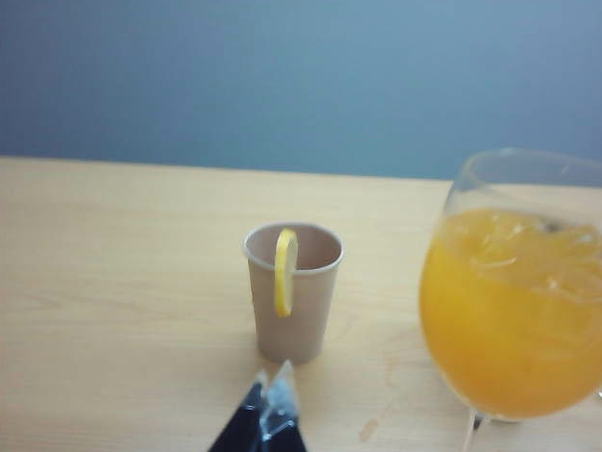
Prompt: Estimate, in the real 3D scene, the distance from point <237, 420> to point <547, 325>. Use a full sentence.
Response: The distance separating point <237, 420> and point <547, 325> is roughly 4.2 inches.

Prompt: how far between point <56, 16> and point <402, 62>
Use a full sentence.
Response: In the real scene, point <56, 16> and point <402, 62> are separated by 19.8 inches, point to point.

Prompt: Give me the direct distance from point <93, 159> to point <31, 332>. Use a full sentence.
Response: Measured point to point, point <93, 159> and point <31, 332> are 17.3 inches apart.

Prompt: Along the optical axis, what's the offset from point <31, 332> to point <93, 159>? Use a full sentence.
Response: Point <93, 159> is more remote from the camera than point <31, 332> by 14.7 inches.

Prompt: What's the distance to point <402, 62> from the camera position? Use a full sentence.
Response: The photo places point <402, 62> at a depth of 25.3 inches.

Prompt: Estimate the camera's range to point <83, 75>. Use a full sentence.
Response: Relative to the camera, point <83, 75> sits at a depth of 26.3 inches.

